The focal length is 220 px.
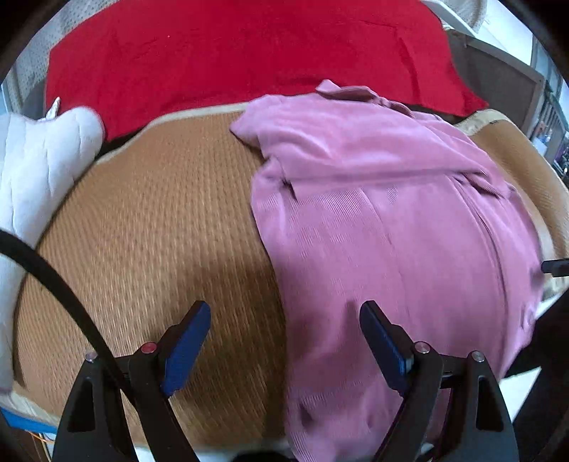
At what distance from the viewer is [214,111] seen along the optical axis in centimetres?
31.9

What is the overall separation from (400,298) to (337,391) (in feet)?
0.238

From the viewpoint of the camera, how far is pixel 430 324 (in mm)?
115

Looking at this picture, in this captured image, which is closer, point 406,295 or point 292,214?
point 406,295

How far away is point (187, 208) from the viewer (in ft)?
0.574

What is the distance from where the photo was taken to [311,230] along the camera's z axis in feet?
0.521

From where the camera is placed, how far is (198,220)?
0.168 m

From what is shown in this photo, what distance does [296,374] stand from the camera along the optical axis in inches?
4.22

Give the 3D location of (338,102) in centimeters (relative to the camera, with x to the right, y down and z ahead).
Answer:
(7.0, -18.2, 23.2)

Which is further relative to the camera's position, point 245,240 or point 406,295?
point 245,240

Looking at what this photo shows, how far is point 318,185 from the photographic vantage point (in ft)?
0.585

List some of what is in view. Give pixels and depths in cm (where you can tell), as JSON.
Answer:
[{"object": "pink garment", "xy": [391, 231], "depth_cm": 15.4}, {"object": "white quilted cushion", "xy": [31, 171]}, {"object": "red blanket", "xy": [248, 53]}]

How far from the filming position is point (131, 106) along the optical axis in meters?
0.300

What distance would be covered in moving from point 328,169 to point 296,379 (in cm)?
15.7

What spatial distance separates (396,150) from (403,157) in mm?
11

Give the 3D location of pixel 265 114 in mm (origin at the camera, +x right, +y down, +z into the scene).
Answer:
(-22, -155, 228)

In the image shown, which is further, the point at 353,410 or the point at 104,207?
the point at 104,207

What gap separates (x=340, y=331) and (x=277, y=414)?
62mm
